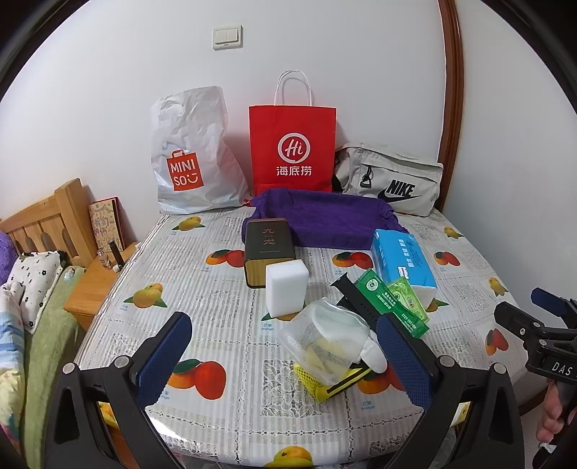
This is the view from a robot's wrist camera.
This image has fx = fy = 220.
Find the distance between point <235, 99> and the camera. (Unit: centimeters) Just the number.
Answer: 54.4
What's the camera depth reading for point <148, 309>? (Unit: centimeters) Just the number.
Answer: 30.7
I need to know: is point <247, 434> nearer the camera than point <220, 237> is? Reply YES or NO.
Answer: YES
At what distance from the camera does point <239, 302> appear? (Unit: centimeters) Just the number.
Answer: 33.8
